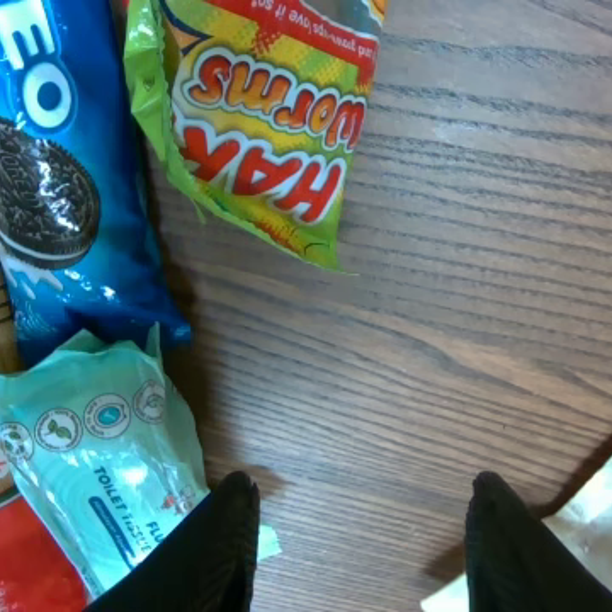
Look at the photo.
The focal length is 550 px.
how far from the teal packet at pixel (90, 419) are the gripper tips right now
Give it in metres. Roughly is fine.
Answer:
0.11 metres away.
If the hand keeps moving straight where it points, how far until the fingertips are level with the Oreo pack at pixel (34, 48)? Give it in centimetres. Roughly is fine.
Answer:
I'd say 10 centimetres.
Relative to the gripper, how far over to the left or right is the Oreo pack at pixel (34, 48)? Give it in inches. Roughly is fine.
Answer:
I'd say 3 inches left.
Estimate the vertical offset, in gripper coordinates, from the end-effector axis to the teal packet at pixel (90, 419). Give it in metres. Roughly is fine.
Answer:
Move 0.04 metres down.
